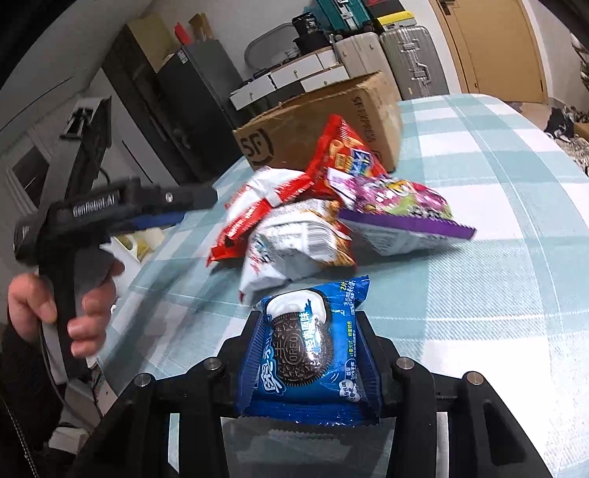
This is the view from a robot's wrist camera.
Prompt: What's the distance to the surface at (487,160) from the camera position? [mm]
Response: 209 millimeters

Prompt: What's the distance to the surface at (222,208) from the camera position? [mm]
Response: 460 millimeters

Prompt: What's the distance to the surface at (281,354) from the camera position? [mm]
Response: 99 millimeters

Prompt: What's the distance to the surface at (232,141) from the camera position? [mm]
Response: 2279 millimeters

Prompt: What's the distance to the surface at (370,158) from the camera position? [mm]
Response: 224 millimeters

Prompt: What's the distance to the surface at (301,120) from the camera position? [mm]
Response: 275 millimeters

